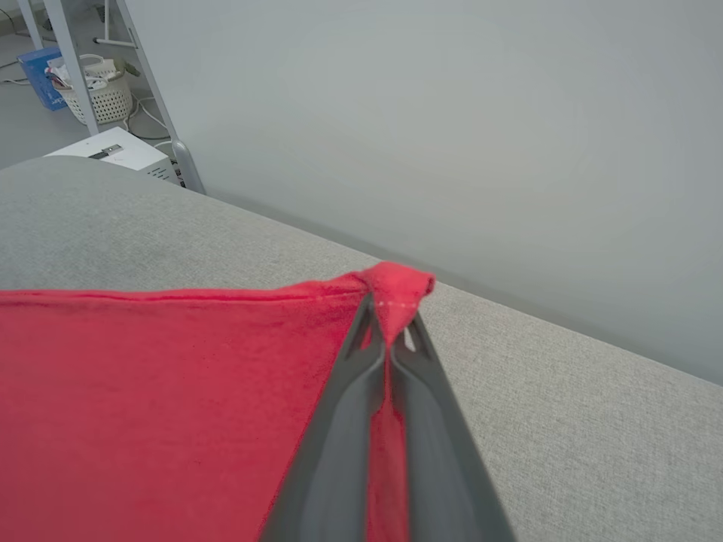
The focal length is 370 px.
### I wonder if the spot at (89, 62) is further away from the camera than the pale wall located at (497, 113). (Y/N)
Y

### How far from the spot at (715, 427) is the pale wall located at (497, 113)? (in centimeters) A rough figure will do.
34 centimetres

### What's the depth to the spot at (700, 275)? (in centimeters) A rough figure will do.
39 centimetres

